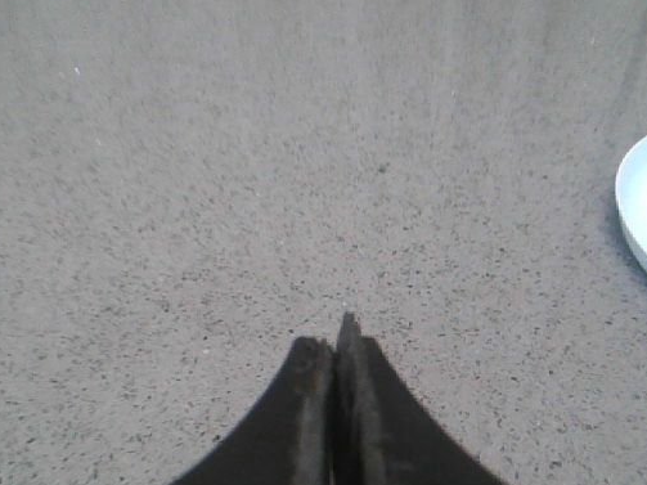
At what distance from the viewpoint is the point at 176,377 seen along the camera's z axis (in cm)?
28.5

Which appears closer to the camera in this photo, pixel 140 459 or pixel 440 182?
pixel 140 459

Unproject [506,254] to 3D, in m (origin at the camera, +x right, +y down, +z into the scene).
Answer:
(0.096, 0.006, 0.331)

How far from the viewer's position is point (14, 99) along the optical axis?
47.3 cm

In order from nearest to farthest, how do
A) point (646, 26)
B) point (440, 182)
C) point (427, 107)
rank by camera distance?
point (440, 182), point (427, 107), point (646, 26)

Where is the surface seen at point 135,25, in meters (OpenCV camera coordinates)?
(-0.165, -0.191, 0.561)

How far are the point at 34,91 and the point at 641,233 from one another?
42.5cm

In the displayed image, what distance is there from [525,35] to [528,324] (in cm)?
30.9

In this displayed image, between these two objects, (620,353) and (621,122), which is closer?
(620,353)

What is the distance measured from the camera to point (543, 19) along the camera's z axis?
0.534 metres

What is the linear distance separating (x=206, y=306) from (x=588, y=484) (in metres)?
0.185

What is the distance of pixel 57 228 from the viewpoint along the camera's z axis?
1.195 feet

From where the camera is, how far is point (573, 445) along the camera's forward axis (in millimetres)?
251

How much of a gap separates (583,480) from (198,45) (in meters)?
0.432

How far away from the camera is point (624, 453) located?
0.248m

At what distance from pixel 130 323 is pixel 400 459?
25.4cm

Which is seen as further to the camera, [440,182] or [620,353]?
[440,182]

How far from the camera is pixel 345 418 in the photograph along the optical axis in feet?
0.341

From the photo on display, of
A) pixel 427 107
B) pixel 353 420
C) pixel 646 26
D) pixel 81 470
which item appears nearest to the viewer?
pixel 353 420

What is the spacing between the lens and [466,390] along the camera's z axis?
272mm

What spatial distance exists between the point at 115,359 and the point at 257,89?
0.248 metres

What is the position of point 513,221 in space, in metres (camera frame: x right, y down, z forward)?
(0.106, -0.011, 0.349)

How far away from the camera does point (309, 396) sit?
0.095 meters
